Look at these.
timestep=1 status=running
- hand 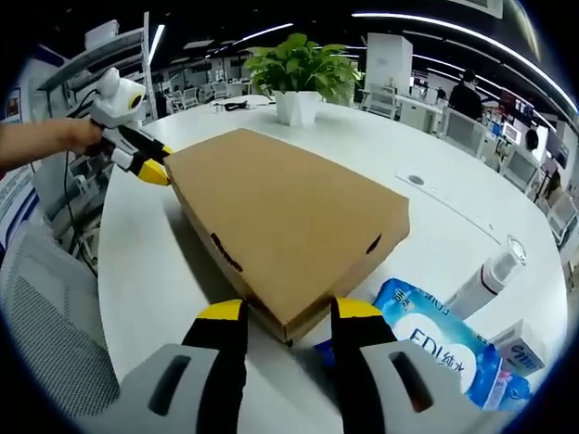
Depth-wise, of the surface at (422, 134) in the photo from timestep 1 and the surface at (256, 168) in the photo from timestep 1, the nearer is the surface at (256, 168) in the photo from timestep 1.
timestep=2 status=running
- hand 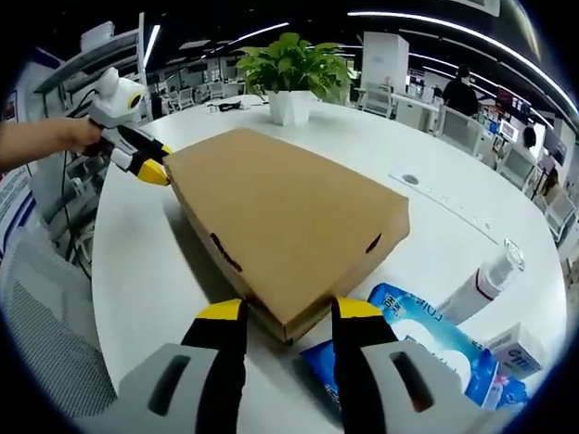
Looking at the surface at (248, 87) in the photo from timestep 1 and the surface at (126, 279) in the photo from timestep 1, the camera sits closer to the surface at (126, 279) in the photo from timestep 1.
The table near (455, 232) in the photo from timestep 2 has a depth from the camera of 9.6 in.
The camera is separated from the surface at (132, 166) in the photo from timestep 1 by 7.6 in.
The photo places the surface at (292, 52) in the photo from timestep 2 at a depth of 17.5 in.
